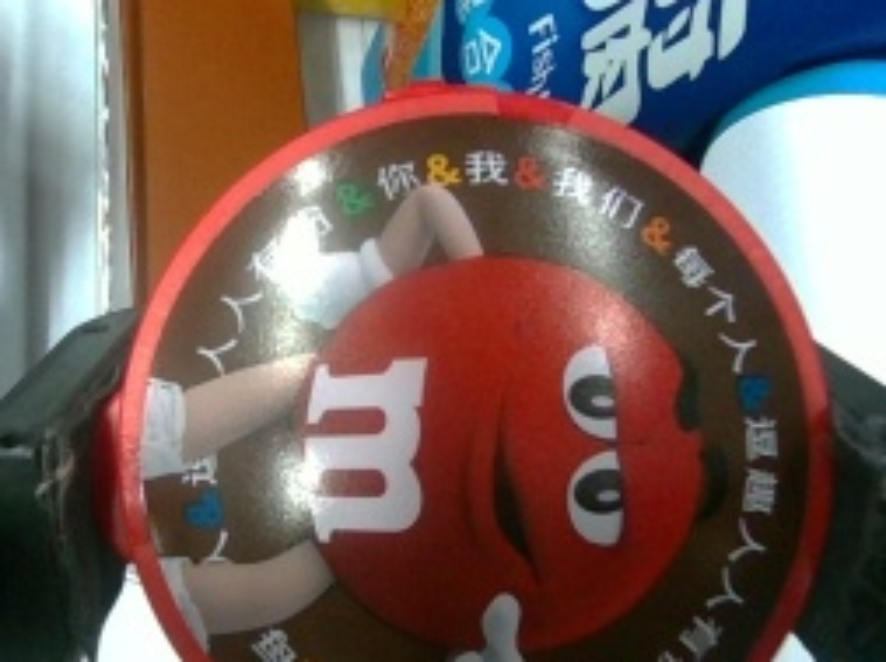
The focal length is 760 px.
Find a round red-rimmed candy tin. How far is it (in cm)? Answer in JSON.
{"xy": [467, 436], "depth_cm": 7.5}
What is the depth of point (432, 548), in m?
0.076
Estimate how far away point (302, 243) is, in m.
0.073
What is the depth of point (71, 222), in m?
0.255
